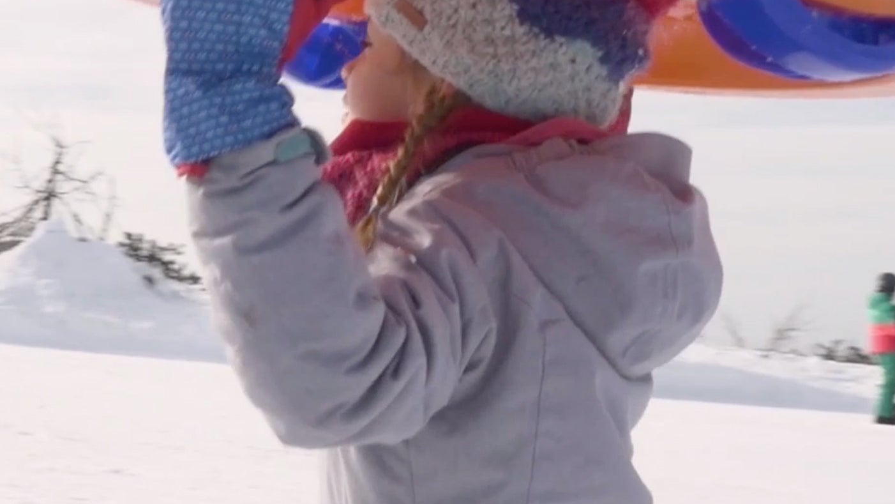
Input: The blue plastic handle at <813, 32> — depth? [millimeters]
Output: Roughly 1573 mm
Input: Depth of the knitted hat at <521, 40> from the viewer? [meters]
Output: Roughly 1.541 m
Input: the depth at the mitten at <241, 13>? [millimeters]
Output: Roughly 1368 mm
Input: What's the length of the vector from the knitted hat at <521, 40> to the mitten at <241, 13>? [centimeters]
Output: Roughly 24.3 cm
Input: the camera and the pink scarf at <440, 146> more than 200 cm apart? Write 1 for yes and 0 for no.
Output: 0
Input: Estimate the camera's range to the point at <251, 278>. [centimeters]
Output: Roughly 137.4 cm
